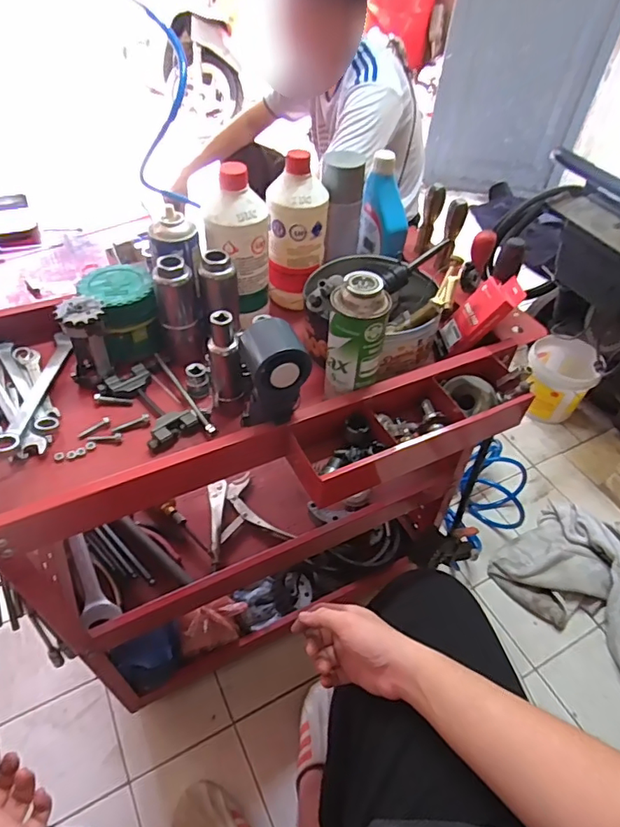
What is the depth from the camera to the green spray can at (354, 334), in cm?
59.7
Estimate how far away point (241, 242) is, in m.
0.664
